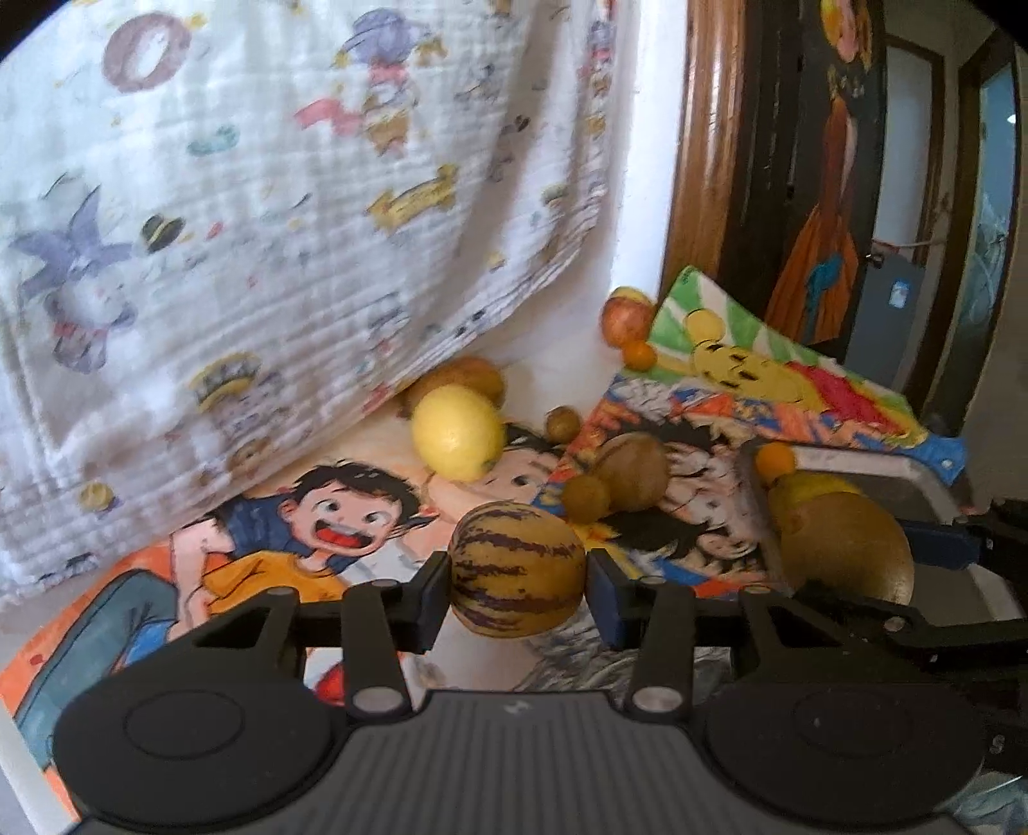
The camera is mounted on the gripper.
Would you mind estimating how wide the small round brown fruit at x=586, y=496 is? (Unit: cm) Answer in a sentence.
The small round brown fruit at x=586, y=496 has a width of 2.7 cm.
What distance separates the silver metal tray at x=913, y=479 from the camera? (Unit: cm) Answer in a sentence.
From the viewpoint of this photo, the silver metal tray at x=913, y=479 is 30.8 cm away.
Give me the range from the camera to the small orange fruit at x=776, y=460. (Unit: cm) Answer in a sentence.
The distance between the lens and the small orange fruit at x=776, y=460 is 30.5 cm.
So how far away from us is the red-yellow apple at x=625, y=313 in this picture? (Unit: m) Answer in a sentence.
In camera coordinates, the red-yellow apple at x=625, y=313 has a depth of 0.513 m.
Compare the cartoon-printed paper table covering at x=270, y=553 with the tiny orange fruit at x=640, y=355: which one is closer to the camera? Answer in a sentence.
Comparing the cartoon-printed paper table covering at x=270, y=553 with the tiny orange fruit at x=640, y=355, the nearer to the camera is the cartoon-printed paper table covering.
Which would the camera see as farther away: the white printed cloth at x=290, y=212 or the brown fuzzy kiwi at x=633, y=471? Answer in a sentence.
Comparing the brown fuzzy kiwi at x=633, y=471 and the white printed cloth at x=290, y=212, the more distant object is the brown fuzzy kiwi.
